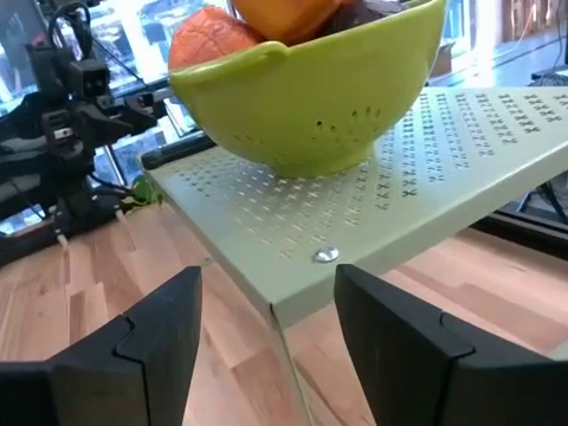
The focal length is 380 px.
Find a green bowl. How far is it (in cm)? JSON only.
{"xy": [295, 105], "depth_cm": 16.0}
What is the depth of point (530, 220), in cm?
34.4
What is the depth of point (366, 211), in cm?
16.5
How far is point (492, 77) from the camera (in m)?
3.51
